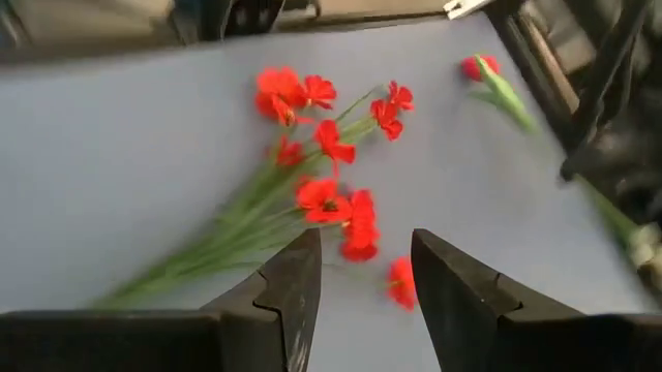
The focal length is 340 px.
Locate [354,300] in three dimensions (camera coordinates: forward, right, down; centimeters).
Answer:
(23.4, 1.3, 7.9)

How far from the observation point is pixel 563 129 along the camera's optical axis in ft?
1.591

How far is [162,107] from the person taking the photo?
0.658 ft

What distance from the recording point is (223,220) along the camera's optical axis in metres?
0.190

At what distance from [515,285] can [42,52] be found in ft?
0.777

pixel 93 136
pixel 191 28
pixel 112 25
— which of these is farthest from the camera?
pixel 191 28

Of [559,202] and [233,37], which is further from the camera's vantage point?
[559,202]

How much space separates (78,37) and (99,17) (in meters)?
0.020

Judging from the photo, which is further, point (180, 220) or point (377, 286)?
point (377, 286)

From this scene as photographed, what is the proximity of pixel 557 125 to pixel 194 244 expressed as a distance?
518 millimetres

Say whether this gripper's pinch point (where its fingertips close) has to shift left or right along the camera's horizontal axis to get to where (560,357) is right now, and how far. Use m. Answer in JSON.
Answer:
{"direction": "right", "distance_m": 0.019}

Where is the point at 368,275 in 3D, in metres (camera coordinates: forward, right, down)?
(0.247, 0.025, 0.065)

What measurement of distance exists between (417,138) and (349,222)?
0.491 feet

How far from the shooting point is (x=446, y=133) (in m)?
0.353

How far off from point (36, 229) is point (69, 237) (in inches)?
0.51

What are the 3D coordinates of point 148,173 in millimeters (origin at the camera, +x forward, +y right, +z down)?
(186, -104, -8)

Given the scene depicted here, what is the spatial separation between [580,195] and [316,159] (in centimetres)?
44.8

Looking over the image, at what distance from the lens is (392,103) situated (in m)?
0.271

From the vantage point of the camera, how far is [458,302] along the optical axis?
72 millimetres

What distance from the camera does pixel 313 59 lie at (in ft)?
0.926

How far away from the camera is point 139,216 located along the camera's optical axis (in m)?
0.177

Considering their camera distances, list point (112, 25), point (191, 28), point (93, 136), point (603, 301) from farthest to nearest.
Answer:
1. point (603, 301)
2. point (191, 28)
3. point (112, 25)
4. point (93, 136)

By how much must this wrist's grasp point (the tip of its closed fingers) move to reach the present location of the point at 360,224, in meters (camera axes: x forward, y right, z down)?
(0.105, 0.005, 0.006)

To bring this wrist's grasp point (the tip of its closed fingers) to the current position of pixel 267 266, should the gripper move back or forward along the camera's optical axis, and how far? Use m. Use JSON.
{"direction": "back", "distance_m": 0.032}

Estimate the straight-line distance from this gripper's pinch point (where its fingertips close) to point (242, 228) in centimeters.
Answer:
9.9

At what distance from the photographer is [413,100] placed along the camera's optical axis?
13.40 inches

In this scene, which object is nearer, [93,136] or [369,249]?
[93,136]
